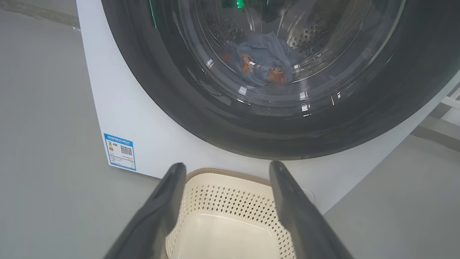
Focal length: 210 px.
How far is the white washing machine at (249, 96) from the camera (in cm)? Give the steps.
True size ~ 58.4 cm
Edges: (93, 96), (443, 96)
Size in the image = 443 - 93 = 350 px
Depth = focal length * true size / size in the image = 210 * 58.4 / 350 = 35.0 cm
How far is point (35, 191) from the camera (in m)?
0.429
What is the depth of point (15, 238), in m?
0.358
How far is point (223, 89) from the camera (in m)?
0.347
